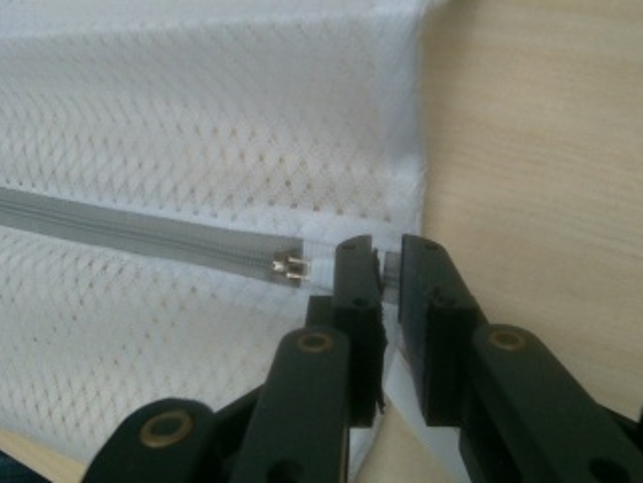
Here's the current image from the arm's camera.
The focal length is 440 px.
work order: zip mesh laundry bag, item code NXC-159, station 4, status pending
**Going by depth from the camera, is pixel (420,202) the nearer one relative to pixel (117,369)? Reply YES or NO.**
YES

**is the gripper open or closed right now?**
it's nearly closed, with just a narrow gap between the fingers.

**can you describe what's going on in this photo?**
a white mesh fabric item with a grey zipper is lying on a light wood surface. a black gripper reaches in from the bottom, with its fingertips near the end of the zipper by the fabric's edge.

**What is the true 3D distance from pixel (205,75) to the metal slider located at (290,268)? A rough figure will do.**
Straight-line distance, pixel (205,75) to the metal slider located at (290,268): 0.08 m.

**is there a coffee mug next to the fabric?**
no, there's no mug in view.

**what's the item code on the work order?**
NXC-159

